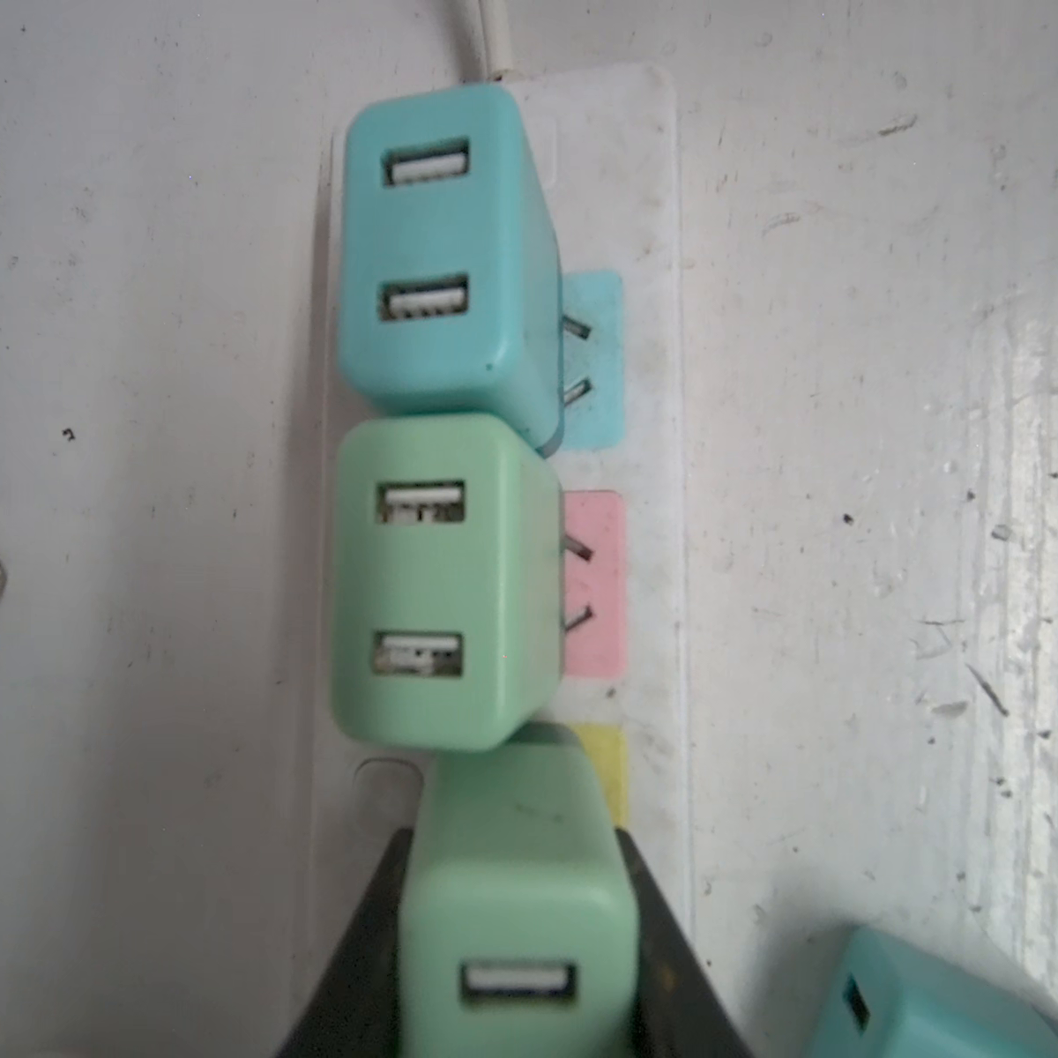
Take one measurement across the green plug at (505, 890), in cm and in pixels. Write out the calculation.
True size ≈ 2.5 cm
Endpoints: (403, 890), (632, 890)
Size in the image = 632 - 403 = 229 px
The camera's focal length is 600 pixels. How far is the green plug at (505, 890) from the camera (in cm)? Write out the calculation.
Depth = focal length * true size / size in the image = 600 * 2.5 / 229 = 6.6 cm
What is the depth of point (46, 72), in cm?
19.7
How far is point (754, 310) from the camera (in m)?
0.143
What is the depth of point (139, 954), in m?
0.165
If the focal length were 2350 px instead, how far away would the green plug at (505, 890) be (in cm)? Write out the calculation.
Depth = focal length * true size / size in the image = 2350 * 2.5 / 229 = 25.7 cm
